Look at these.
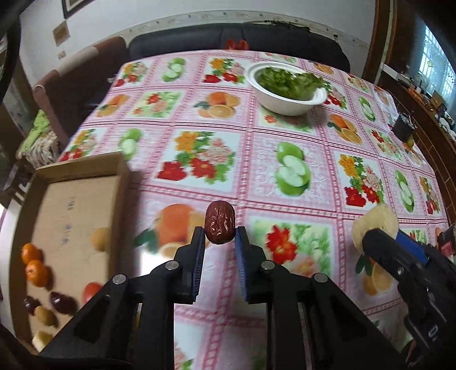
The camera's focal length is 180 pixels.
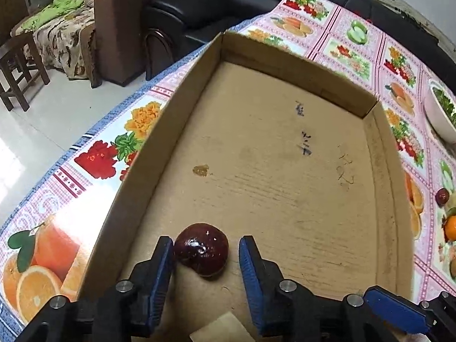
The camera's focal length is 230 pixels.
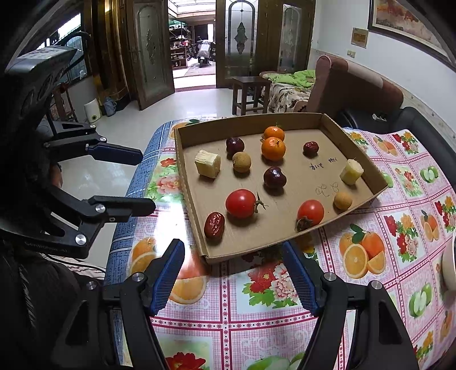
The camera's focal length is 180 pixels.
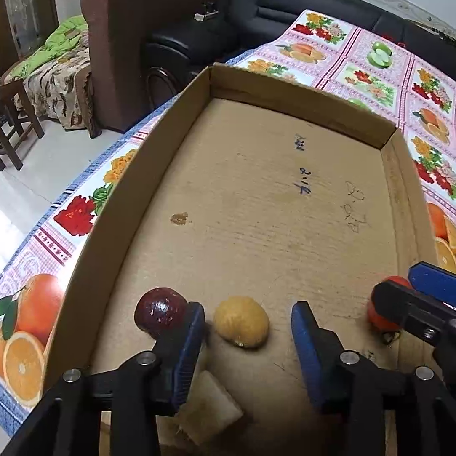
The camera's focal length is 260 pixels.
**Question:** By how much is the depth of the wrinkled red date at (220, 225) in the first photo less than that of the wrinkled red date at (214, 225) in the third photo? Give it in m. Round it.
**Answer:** 0.06 m

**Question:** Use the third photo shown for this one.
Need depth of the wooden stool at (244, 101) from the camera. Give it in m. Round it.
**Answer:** 1.66 m

